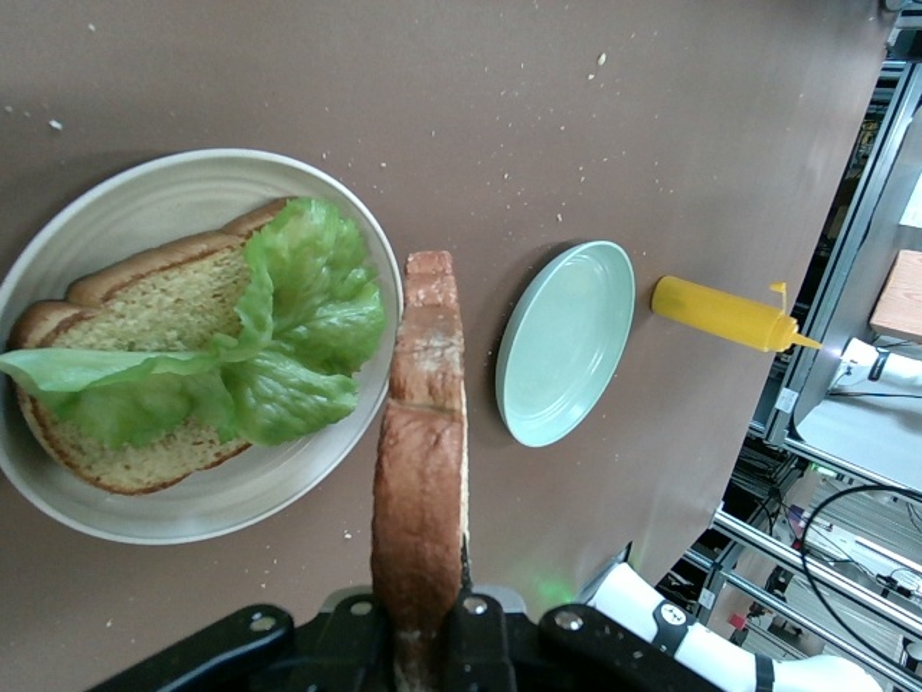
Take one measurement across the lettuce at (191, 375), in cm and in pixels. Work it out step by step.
Physical size ~ 16.2 cm
Opposite edges: (84, 433), (375, 278)
Apparent size = sqrt((375 - 84)**2 + (433 - 278)**2) = 330 px
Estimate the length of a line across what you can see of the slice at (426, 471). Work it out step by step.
Physical size ~ 1.9 cm
Opposite edges: (376, 471), (466, 471)
Apparent size = 466 - 376 = 90 px
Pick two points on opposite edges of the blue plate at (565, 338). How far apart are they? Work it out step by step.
Physical size ~ 20.0 cm
Opposite edges: (516, 437), (612, 243)
Apparent size = sqrt((612 - 516)**2 + (437 - 243)**2) = 216 px
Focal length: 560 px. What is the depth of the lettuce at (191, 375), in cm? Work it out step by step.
Distance = focal length * physical size / apparent size = 560 * 16.2 / 330 = 27.5 cm
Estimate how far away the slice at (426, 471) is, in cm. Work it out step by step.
Distance = focal length * physical size / apparent size = 560 * 1.9 / 90 = 11.8 cm
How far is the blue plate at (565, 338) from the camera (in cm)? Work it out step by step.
Distance = focal length * physical size / apparent size = 560 * 20.0 / 216 = 51.9 cm
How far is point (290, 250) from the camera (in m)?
0.276
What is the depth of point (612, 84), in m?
0.467
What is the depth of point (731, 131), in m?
0.678
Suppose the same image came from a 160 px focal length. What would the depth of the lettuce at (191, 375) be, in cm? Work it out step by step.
Distance = focal length * physical size / apparent size = 160 * 16.2 / 330 = 7.9 cm
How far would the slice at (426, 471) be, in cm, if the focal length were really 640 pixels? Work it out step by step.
Distance = focal length * physical size / apparent size = 640 * 1.9 / 90 = 13.5 cm
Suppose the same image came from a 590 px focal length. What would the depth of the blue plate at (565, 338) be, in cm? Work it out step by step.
Distance = focal length * physical size / apparent size = 590 * 20.0 / 216 = 54.6 cm
